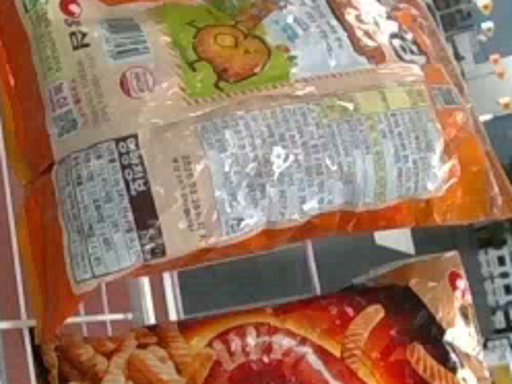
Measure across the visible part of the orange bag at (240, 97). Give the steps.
Actual span: about 21.6 cm
Endpoints: (14, 157), (444, 45)
Apparent span = sqrt((444 - 14)^2 + (157 - 45)^2) = 444 px
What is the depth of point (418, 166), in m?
0.378
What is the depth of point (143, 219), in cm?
32.9
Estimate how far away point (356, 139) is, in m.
0.364
